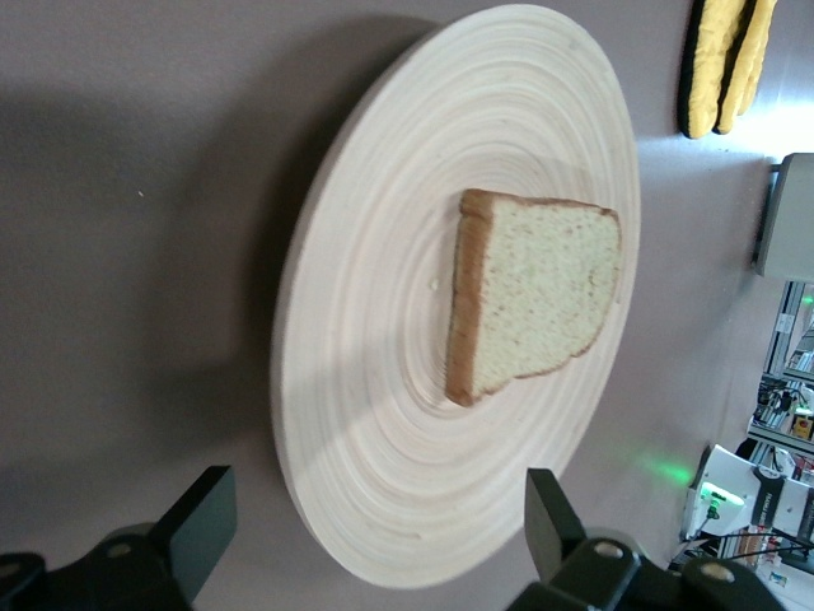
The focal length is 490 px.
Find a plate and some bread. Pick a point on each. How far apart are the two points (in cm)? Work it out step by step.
Plate: pixel (380, 382), depth ≈ 24.1 cm
Bread: pixel (534, 306), depth ≈ 29.6 cm
Gap in the image plane ≈ 9.7 cm
Depth gap = 29.6 − 24.1 = 5.5 cm
Distance = √(gap in the image plane² + depth gap²) = √(9.7² + 5.5²) = 11.2 cm
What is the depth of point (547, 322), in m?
0.309
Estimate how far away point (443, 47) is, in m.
0.188
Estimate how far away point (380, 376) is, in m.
0.240
